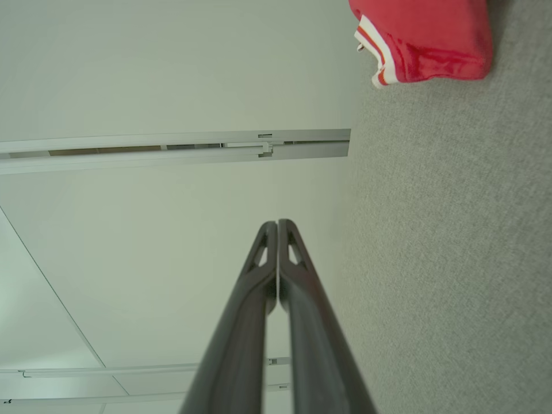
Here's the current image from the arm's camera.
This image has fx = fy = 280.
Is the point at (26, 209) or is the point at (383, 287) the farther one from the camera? the point at (26, 209)
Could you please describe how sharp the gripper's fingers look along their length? The fingers look fairly sharp at the tips but become blurry towards the bottom edge of the photo.
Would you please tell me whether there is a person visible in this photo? No, there is no person visible in the photo.
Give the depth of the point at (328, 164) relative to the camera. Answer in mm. 780 mm
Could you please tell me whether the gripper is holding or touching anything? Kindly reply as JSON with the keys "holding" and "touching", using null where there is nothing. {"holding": null, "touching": null}
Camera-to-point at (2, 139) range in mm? 699 mm
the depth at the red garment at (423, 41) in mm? 168 mm
